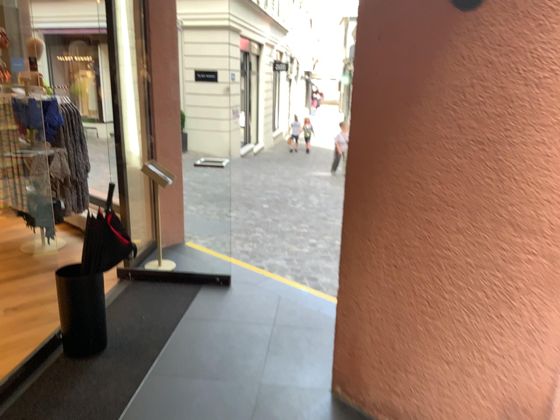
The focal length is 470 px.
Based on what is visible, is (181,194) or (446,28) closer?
(446,28)

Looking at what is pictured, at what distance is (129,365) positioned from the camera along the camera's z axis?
2.51 meters

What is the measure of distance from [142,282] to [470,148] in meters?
2.61

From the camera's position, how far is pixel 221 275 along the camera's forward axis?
3.53m

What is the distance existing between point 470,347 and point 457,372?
132 millimetres

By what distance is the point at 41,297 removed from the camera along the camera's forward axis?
3262 mm

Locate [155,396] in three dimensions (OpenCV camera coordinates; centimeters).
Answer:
(-59, 91, 228)

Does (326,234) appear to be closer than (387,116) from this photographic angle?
No

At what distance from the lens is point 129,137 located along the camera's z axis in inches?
165

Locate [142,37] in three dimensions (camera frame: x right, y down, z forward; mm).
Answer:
(-1107, -1438, 3889)

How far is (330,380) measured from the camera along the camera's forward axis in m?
2.44

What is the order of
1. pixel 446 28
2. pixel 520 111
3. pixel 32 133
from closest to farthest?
pixel 520 111 < pixel 446 28 < pixel 32 133

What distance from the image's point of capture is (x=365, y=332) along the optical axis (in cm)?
221

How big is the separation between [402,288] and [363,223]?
1.09 feet

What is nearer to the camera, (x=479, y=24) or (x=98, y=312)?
(x=479, y=24)

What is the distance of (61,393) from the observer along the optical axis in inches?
89.7

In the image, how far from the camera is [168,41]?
4.02m

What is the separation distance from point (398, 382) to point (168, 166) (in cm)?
291

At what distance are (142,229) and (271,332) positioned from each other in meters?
1.85

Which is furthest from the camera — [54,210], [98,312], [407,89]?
[54,210]

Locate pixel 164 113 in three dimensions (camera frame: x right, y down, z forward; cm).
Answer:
(-99, -86, 415)

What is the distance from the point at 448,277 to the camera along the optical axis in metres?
1.86

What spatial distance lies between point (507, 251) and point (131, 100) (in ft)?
11.0
